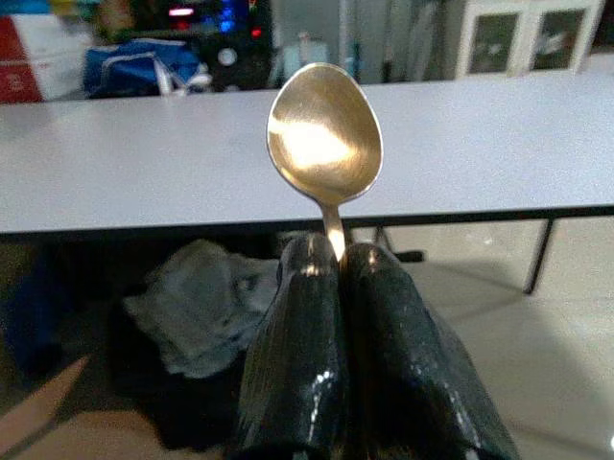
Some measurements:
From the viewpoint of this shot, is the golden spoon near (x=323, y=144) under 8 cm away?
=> no
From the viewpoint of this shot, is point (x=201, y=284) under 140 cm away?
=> yes
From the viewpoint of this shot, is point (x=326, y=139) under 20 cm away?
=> yes
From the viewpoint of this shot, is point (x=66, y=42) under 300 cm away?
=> yes
